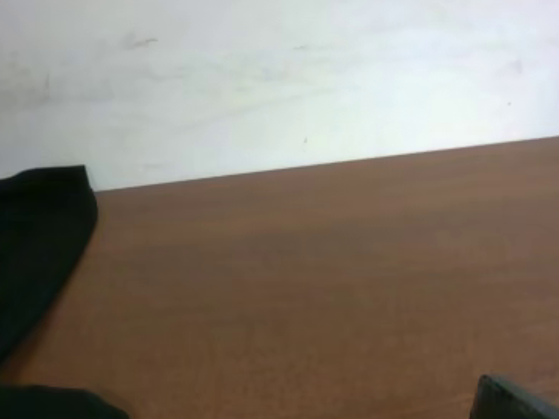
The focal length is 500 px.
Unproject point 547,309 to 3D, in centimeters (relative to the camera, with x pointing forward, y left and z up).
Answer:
(38.2, -19.6, -7.4)

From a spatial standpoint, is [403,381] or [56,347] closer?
[403,381]

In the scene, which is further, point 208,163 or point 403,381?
point 208,163

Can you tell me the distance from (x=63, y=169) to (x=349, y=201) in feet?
1.118

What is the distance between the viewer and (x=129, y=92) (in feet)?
1.864

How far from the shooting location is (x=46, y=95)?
55.3 cm

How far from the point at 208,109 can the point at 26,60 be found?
0.208m

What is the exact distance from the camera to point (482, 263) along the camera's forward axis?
0.437 m

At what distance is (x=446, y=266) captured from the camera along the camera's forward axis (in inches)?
17.20

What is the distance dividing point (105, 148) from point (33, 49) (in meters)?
0.133

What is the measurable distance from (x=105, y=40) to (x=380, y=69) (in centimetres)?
31.7

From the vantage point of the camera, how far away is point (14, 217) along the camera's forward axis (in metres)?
0.522

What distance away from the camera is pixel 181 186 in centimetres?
61.0

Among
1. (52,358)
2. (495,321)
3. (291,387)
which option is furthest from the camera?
(495,321)

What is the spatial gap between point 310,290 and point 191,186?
10.12 inches

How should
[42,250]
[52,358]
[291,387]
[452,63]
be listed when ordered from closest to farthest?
[291,387] → [52,358] → [42,250] → [452,63]

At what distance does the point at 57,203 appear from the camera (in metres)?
0.549

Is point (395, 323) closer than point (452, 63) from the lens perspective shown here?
Yes

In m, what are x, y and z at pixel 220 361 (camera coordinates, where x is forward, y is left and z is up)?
(0.341, 0.042, -0.106)

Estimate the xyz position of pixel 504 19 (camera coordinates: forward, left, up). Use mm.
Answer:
(607, -258, 220)

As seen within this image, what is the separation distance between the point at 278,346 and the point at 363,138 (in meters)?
0.361

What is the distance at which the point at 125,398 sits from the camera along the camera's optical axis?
31.2 cm

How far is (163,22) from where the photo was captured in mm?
541
